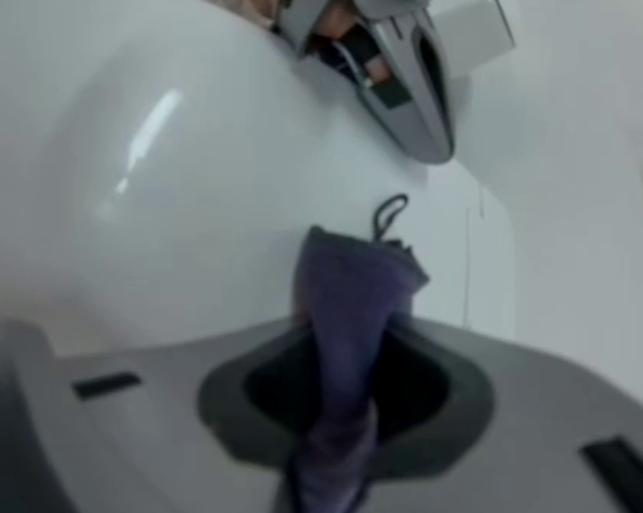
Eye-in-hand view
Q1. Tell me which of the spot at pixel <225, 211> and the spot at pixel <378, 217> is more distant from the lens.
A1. the spot at pixel <378, 217>

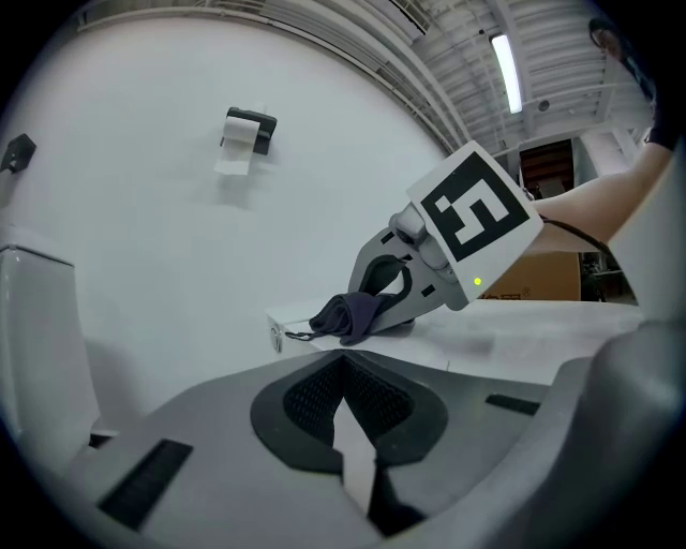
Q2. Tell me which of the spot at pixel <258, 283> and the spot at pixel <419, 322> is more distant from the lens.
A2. the spot at pixel <258, 283>

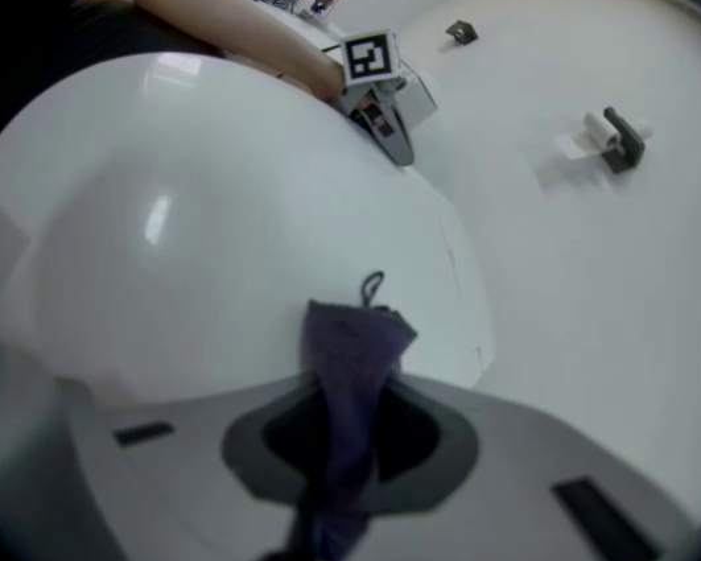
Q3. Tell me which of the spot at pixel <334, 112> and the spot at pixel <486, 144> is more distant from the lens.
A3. the spot at pixel <486, 144>

